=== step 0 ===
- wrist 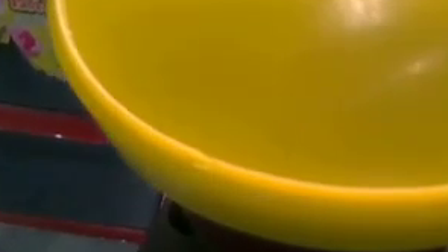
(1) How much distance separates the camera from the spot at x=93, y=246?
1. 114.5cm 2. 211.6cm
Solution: 1
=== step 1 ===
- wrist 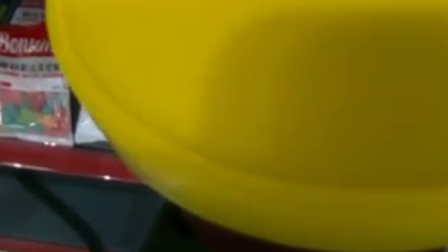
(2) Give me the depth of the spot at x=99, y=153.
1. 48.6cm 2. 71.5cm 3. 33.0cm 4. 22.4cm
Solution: 2
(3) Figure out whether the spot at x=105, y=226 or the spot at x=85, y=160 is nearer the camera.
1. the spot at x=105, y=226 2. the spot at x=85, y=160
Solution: 2
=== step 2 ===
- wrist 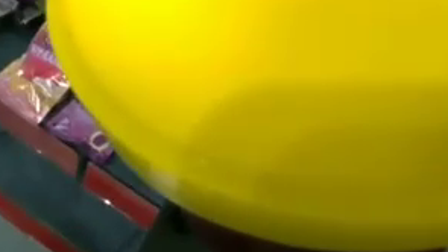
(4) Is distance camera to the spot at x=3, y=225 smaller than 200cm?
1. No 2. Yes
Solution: 2
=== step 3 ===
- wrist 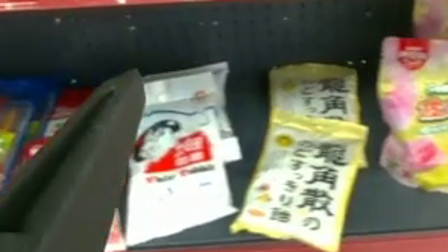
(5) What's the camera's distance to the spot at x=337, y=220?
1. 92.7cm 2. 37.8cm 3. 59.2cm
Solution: 3
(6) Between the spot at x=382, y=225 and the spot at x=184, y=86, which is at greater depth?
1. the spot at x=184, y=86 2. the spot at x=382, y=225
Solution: 1
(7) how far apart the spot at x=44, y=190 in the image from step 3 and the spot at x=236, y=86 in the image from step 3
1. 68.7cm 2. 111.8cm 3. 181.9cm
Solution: 1
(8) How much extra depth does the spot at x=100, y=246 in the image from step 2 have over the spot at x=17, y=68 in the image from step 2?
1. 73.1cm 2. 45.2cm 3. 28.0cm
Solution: 3
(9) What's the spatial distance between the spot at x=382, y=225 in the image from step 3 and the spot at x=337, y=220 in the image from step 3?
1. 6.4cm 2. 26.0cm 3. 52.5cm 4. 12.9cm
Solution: 1
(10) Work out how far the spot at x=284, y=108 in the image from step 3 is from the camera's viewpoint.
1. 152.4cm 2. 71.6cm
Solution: 2
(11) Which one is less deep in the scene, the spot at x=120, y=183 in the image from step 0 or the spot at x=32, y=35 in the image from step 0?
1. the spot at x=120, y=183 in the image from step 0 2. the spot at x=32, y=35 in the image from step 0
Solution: 2
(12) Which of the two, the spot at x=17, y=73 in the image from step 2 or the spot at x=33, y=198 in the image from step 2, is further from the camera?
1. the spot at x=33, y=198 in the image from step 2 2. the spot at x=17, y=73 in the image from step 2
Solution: 1
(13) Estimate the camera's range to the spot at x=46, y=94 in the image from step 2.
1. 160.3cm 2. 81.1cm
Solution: 2
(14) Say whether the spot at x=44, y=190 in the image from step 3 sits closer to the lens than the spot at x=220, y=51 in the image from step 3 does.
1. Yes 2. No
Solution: 1
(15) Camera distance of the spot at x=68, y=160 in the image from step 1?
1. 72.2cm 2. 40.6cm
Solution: 1
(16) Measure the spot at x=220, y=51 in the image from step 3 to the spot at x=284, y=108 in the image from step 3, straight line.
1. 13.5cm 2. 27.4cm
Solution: 1
